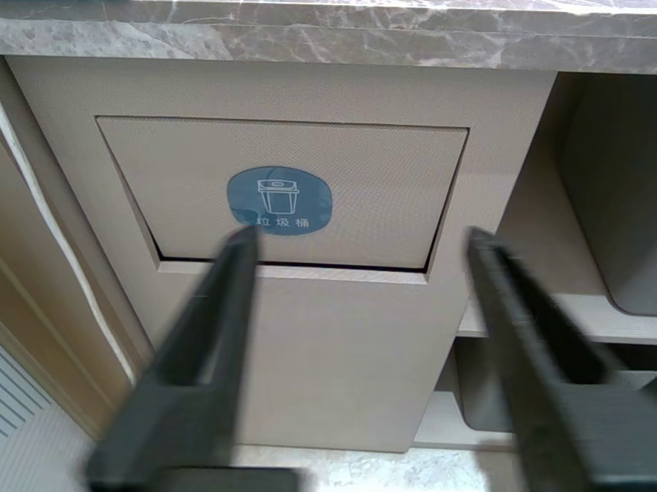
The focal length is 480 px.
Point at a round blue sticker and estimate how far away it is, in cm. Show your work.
Position in the image: (278, 196)
Endpoints: (228, 200), (331, 200)
Apparent size = 331 − 228 = 103 px
Real size ≈ 9.8 cm
Distance from the camera = focal length × real size / apparent size = 480 × 9.8 / 103 = 45.7 cm
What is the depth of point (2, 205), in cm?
40.2
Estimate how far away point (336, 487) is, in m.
0.888
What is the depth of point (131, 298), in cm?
57.7
